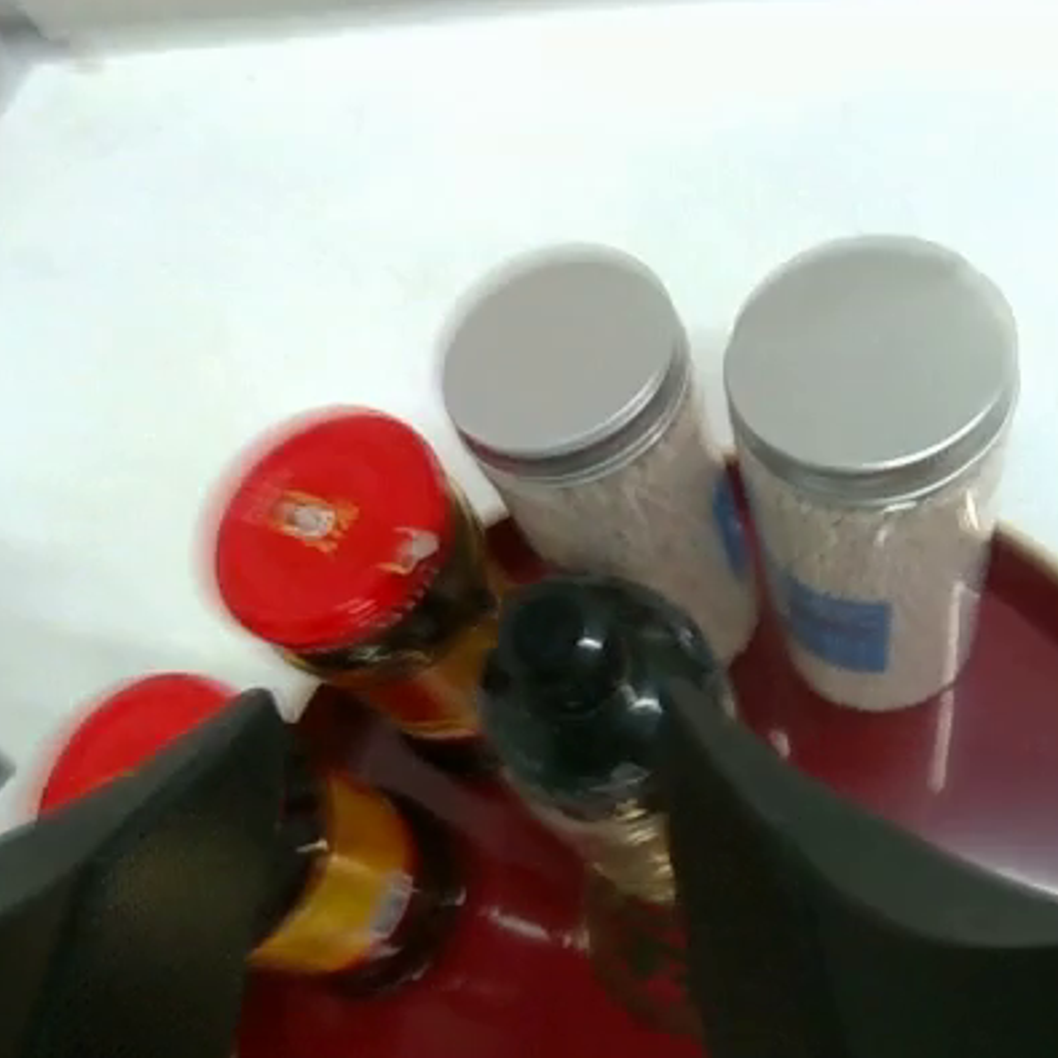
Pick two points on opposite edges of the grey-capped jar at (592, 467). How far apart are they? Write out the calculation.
True size ≈ 5.2 cm
Edge pixels: (501, 495), (704, 435)
Size in the image = √((704 - 501)² + (495 - 435)²) = 212 px
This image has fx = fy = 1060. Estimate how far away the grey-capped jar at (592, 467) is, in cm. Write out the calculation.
Distance = focal length · true size / size in the image = 1060 · 5.2 / 212 = 26.0 cm
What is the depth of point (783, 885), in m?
0.080
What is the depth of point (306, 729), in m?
0.378
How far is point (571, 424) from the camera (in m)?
0.237
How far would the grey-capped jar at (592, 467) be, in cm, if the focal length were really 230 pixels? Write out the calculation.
Distance = focal length · true size / size in the image = 230 · 5.2 / 212 = 5.6 cm
